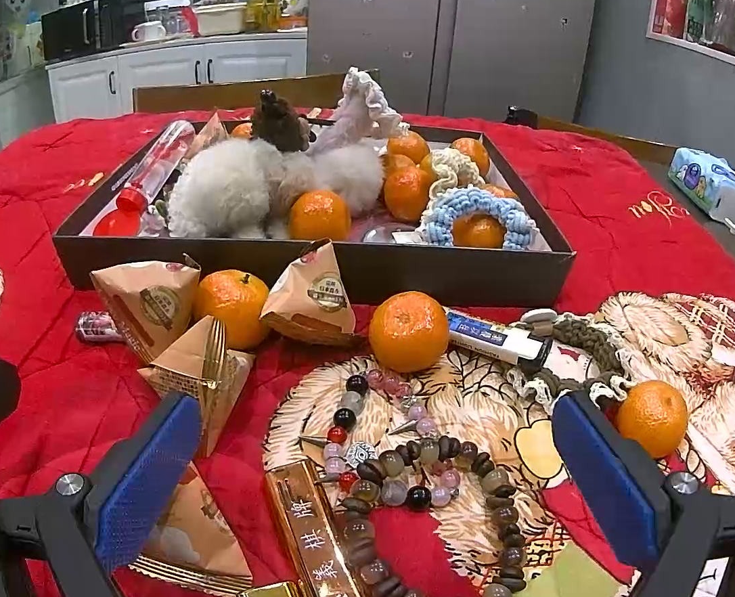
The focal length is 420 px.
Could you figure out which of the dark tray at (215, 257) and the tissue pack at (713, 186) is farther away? The tissue pack
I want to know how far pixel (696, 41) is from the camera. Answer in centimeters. Around 65.1 centimeters
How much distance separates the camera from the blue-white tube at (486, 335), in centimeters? Around 19.7 centimeters
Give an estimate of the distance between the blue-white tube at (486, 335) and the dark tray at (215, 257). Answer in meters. Around 0.145 meters
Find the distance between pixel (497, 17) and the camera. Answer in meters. Around 1.007 meters
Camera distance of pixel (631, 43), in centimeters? Around 88.1 centimeters
